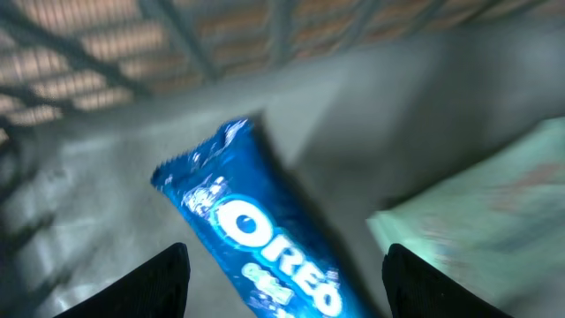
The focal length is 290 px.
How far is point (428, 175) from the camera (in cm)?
17.6
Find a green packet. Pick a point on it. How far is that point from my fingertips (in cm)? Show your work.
Where the fingertips would meet: pixel (282, 261), depth: about 9.5 cm
Green packet: pixel (481, 225), depth: about 15.8 cm
Ahead = object depth - fingertip depth = 15.8 - 9.5 = 6.3 cm
Right of the fingertips: about 11.0 cm
Down from the fingertips: about 0.3 cm
Distance = sqrt(ahead^2 + right^2 + down^2) = sqrt(6.3^2 + 11.0^2 + 0.3^2) = 12.7 cm
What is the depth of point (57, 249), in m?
0.170
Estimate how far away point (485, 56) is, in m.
0.170
